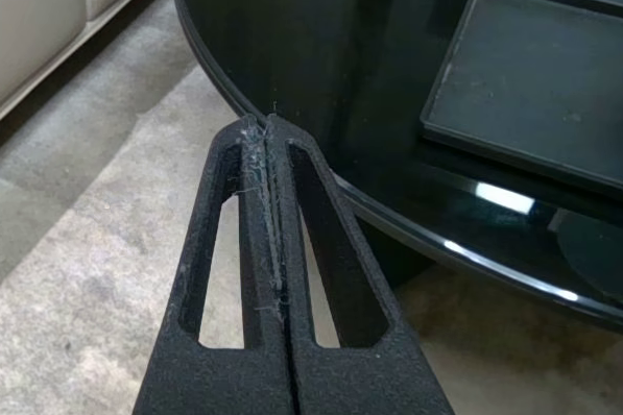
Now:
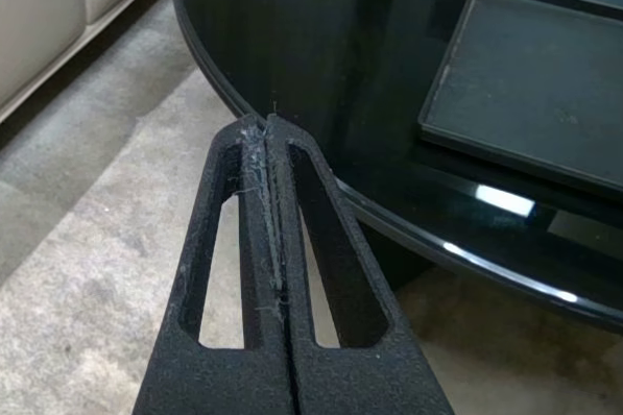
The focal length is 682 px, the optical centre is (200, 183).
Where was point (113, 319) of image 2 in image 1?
[113, 317]
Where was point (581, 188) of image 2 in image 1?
[584, 186]
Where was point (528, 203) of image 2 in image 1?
[529, 202]
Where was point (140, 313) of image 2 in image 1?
[140, 311]
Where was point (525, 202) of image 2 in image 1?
[526, 201]
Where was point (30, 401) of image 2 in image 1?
[30, 399]
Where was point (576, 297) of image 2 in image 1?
[577, 296]
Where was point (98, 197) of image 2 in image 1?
[98, 194]
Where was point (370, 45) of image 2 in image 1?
[372, 42]
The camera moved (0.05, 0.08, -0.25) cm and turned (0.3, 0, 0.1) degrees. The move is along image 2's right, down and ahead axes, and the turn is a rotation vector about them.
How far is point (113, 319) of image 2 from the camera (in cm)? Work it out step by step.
Same point in image 1: (113, 317)
Lens distortion: small
Corrected for the turn = (113, 317) rotated by (-0.3, 0, -0.1) degrees = (113, 321)
Shift in y = 321 − 319 = 2 px, too small to triangulate
Estimated depth ≈ 93.3 cm
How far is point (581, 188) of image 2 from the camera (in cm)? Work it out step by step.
Same point in image 1: (584, 186)
Lens distortion: small
Corrected for the turn = (584, 186) rotated by (-0.3, 0, -0.1) degrees = (584, 189)
Shift in x = 584 − 581 = 3 px, too small to triangulate
Estimated depth ≈ 48.6 cm
